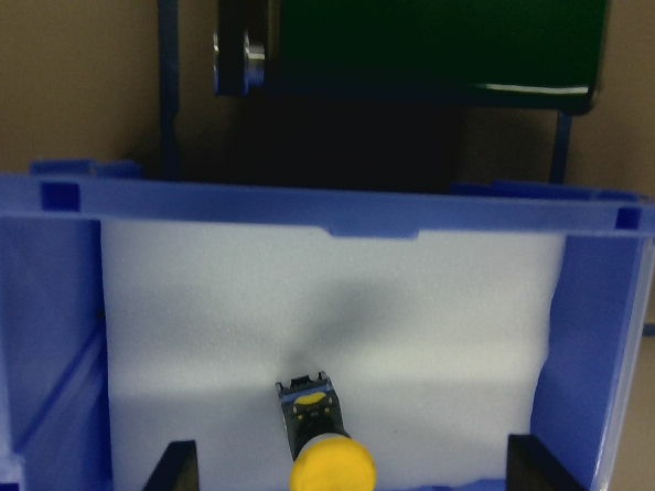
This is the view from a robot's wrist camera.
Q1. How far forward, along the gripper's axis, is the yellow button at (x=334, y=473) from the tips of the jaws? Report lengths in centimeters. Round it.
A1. about 7 cm

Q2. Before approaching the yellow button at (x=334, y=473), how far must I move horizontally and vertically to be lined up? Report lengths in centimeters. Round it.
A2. left: 0 cm; down: 5 cm

